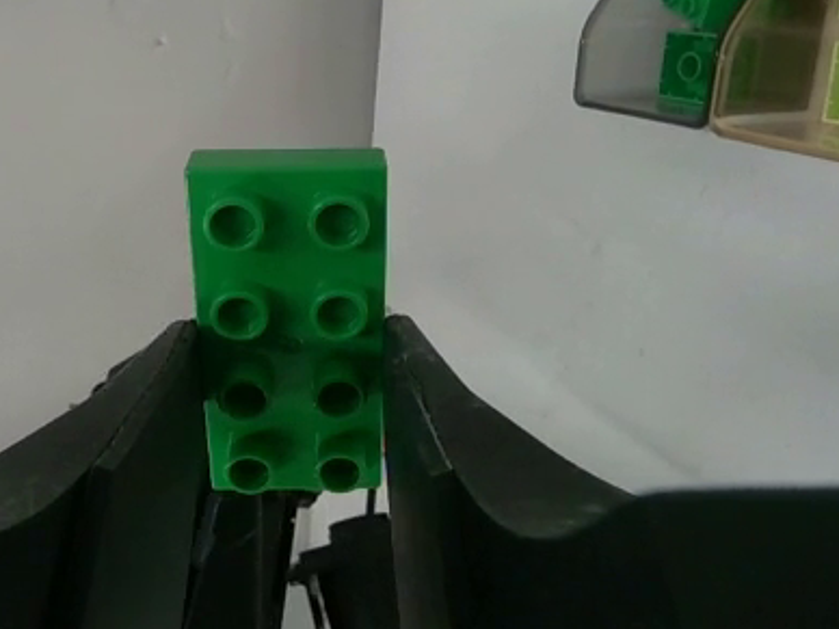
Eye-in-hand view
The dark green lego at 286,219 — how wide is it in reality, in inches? 1.2 in
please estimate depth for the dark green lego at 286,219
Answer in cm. 13.4 cm
